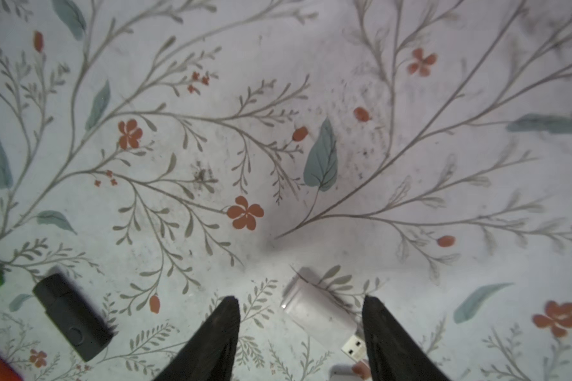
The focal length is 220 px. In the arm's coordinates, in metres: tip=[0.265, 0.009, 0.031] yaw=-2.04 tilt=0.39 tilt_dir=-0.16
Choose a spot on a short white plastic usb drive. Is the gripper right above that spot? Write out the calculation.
Short white plastic usb drive: at (316, 312)
Going straight down, the gripper lands at: (307, 283)
Error right in the image ≈ 0.005 m
Error up in the image ≈ -0.017 m
Image right, in the arm's axes = (cos(yaw), sin(yaw)) = (cos(-2.04), sin(-2.04)) = (-0.452, -0.892)
Image up, in the arm's axes = (-sin(yaw), cos(yaw)) = (0.892, -0.452)
Move = error right × image right + error up × image up = 0.005 × (-0.452, -0.892) + (-0.017) × (0.892, -0.452) = (-0.017, 0.003) m
Goal = tip + move = (0.265, 0.009) + (-0.017, 0.003) = (0.248, 0.012) m
Length of the move = √((-0.017)² + 0.003²) = 0.017 m
Lined up (within 0.02 m)? 0.017 < 0.02, so yes
